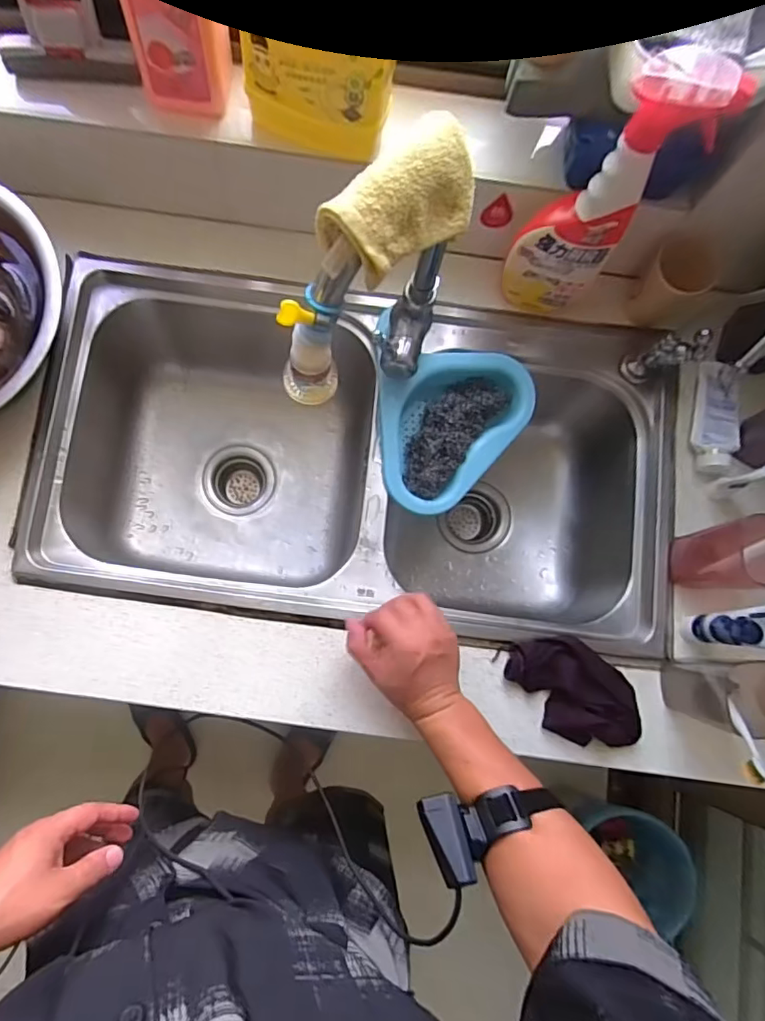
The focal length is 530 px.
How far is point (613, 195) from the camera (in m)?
0.51
